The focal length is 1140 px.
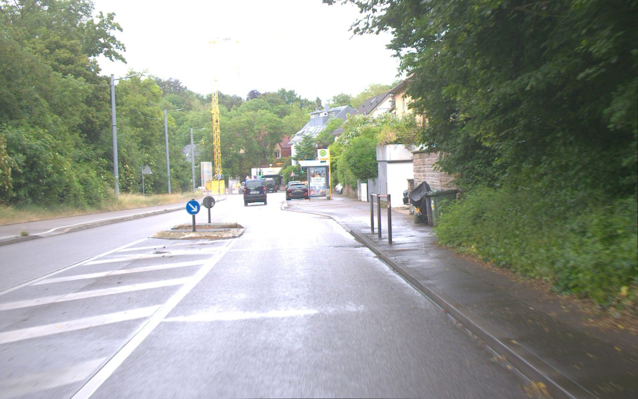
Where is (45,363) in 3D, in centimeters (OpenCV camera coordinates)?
(-227, 140, 953)

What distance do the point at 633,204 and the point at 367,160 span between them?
55.7 m

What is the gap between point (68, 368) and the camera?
365 inches

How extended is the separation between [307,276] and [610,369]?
9.88 m

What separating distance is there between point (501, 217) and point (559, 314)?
6.90m

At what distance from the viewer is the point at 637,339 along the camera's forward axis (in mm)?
9683

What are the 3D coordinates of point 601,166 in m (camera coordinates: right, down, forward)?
(3.95, -0.40, 15.75)

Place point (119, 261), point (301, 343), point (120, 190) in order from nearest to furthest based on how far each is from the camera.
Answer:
point (301, 343), point (119, 261), point (120, 190)

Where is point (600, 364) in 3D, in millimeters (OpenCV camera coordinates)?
(2151, 1272, 8618)

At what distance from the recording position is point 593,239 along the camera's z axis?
43.5ft

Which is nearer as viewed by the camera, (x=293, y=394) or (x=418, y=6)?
(x=293, y=394)

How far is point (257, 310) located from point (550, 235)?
12.5ft

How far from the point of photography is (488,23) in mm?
14244

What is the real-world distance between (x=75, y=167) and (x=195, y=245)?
31.7 metres

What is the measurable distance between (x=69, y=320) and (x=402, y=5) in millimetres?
6109

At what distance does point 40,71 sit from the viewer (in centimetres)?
6119

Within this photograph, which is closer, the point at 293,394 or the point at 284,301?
the point at 293,394

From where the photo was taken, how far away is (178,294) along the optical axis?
15364 mm

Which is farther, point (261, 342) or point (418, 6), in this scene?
point (418, 6)

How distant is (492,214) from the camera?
20.2 meters

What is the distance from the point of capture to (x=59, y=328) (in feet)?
38.7

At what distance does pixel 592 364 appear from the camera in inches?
343

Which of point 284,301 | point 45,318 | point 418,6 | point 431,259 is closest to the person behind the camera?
point 45,318
